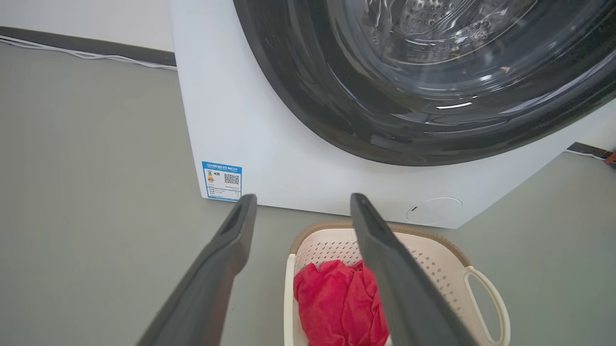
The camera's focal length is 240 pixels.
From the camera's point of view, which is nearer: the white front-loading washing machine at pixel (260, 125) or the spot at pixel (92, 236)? Looking at the white front-loading washing machine at pixel (260, 125) and the spot at pixel (92, 236), the camera sits closer to the white front-loading washing machine at pixel (260, 125).
